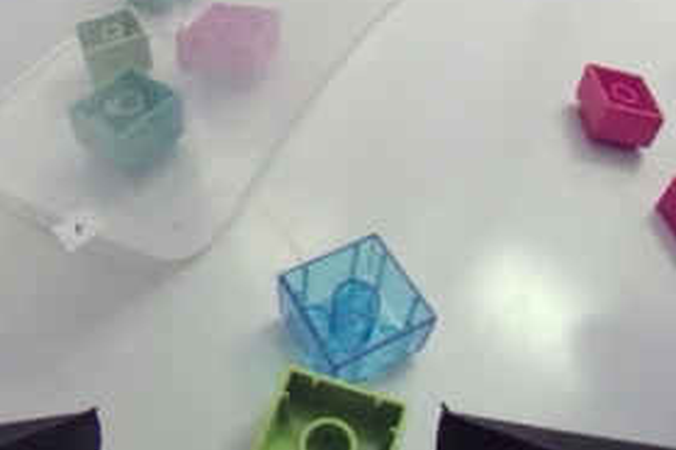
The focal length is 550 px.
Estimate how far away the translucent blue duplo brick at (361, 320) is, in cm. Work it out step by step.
Physical size ~ 3.5 cm
Edge pixels: (329, 252), (385, 369)
Size in pixels = sqrt((385 - 329)**2 + (369 - 252)**2) = 130 px
Depth = focal length * physical size / size in pixels = 550 * 3.5 / 130 = 14.8 cm
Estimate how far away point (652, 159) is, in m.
0.203
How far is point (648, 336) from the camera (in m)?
0.156
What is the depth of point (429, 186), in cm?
19.4
